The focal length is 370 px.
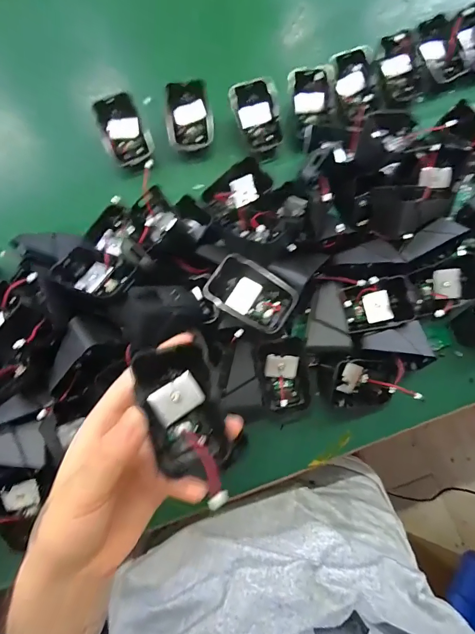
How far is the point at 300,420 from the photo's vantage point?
35.0 centimetres

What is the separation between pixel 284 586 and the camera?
1.030 feet

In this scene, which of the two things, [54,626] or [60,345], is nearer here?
[54,626]

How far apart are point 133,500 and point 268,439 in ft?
0.492

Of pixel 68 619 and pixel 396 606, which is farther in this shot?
pixel 396 606

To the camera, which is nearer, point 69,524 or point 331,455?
point 69,524

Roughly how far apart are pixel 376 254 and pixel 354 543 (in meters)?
0.276

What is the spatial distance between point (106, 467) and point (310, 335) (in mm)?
199

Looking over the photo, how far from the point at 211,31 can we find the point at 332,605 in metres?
0.772

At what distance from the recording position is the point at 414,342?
0.335 meters

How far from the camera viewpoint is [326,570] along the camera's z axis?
1.029ft

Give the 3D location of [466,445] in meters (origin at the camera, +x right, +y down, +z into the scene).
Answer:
(0.630, 0.353, 1.022)

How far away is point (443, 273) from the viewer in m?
0.360

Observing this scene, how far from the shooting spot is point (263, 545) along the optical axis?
1.160 ft

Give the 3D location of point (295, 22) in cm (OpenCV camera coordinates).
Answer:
(9.6, -48.9, 61.8)

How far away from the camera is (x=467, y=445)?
3.356 feet

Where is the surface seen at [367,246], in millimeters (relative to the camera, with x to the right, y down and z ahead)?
(121, -66, 346)

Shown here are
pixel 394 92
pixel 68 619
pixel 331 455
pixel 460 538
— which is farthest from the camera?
pixel 460 538

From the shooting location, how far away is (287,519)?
0.383 metres

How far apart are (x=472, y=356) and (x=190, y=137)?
1.220ft

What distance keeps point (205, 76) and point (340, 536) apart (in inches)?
28.06

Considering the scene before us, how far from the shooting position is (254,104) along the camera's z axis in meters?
0.399

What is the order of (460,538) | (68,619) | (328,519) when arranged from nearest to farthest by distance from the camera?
(68,619), (328,519), (460,538)
